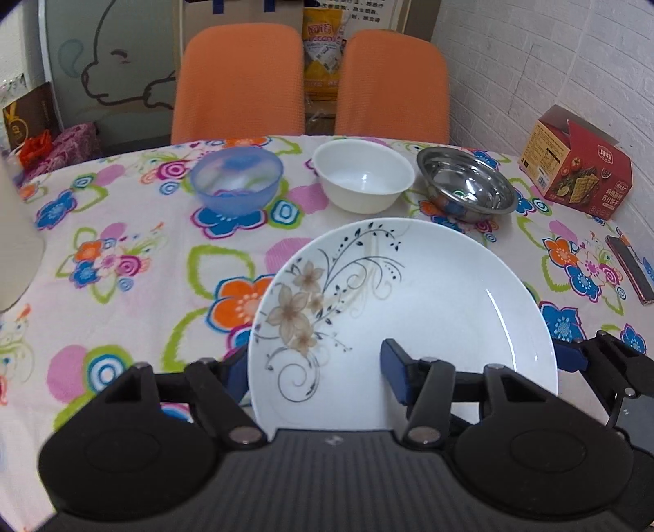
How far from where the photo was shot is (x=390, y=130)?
0.866 m

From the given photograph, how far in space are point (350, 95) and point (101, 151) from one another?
1285mm

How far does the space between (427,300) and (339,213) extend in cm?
18.7

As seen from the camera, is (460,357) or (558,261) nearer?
(460,357)

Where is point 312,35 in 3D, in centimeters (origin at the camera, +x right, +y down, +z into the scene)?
(-9.6, -90.8, 90.9)

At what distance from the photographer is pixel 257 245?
294 mm

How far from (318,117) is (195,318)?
0.993 metres

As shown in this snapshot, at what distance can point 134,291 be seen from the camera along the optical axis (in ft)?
0.783

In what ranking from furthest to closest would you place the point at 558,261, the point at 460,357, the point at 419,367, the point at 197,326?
the point at 558,261 → the point at 197,326 → the point at 460,357 → the point at 419,367

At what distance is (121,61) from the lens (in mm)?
844

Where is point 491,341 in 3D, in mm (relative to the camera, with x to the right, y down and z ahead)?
(96, 44, 171)

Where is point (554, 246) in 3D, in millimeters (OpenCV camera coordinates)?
(322, -38, 371)

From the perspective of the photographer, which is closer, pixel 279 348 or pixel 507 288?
pixel 279 348

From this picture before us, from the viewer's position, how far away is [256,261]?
0.282 meters

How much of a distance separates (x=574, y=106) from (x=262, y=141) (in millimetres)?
757

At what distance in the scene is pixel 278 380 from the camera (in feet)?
0.437

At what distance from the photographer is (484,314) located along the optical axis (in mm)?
178

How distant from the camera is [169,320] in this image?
229 mm

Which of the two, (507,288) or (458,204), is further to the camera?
(458,204)

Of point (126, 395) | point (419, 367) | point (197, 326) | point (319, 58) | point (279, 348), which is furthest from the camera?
point (319, 58)

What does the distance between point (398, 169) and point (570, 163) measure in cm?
33.8

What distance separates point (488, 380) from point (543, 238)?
1.321 feet

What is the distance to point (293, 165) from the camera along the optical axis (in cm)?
39.1
